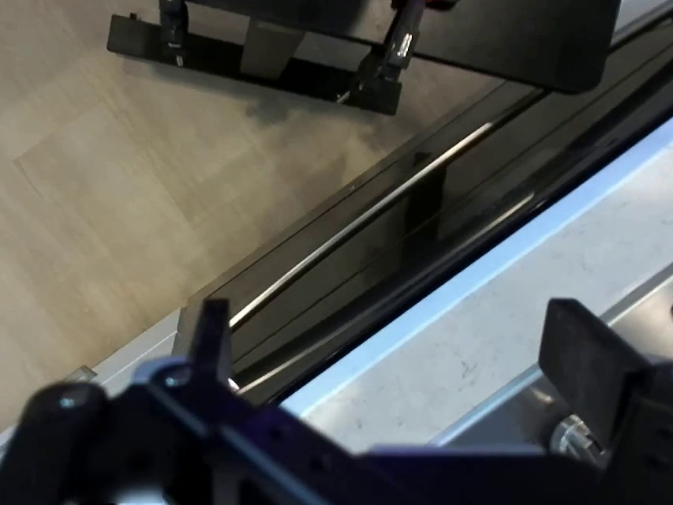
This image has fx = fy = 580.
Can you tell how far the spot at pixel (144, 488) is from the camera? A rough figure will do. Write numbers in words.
Eleven centimetres
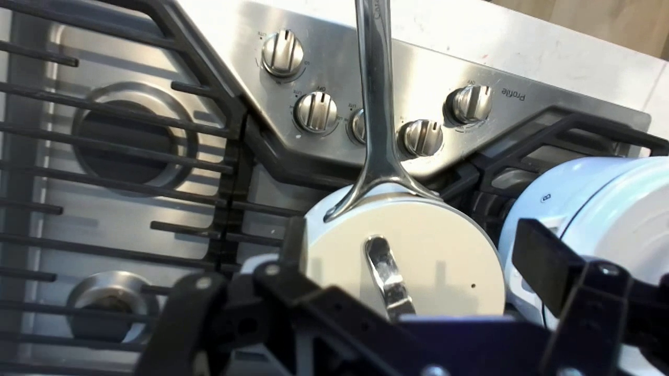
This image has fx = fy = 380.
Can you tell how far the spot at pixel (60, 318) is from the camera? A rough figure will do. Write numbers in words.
Forty-three centimetres
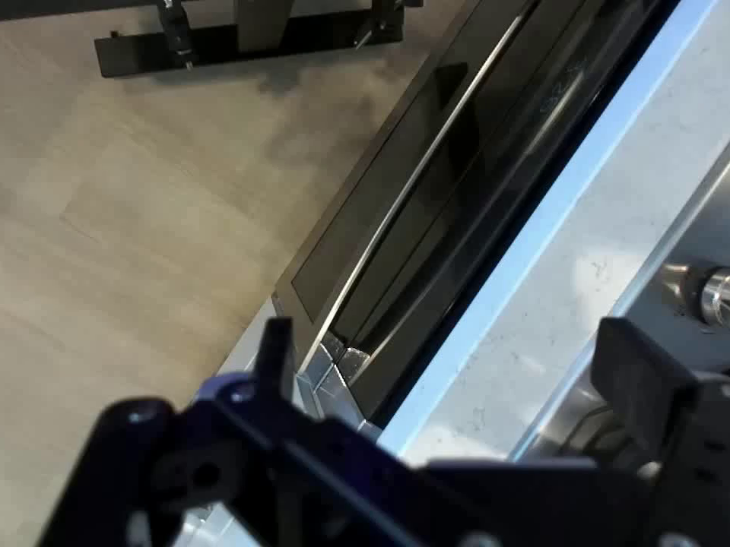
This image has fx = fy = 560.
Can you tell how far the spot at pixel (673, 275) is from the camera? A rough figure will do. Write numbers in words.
Thirty-nine centimetres
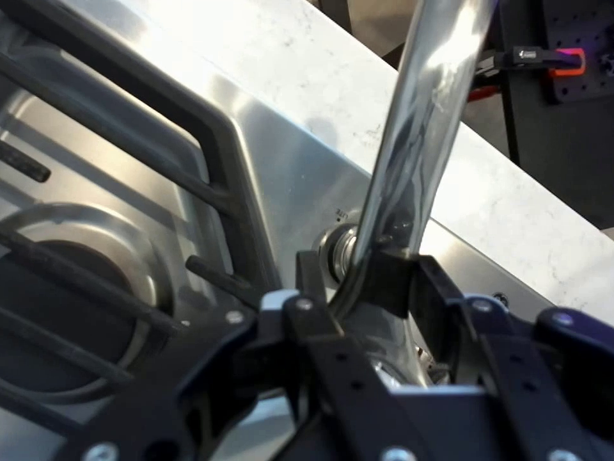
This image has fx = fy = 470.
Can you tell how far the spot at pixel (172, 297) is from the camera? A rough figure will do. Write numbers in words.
Thirty centimetres
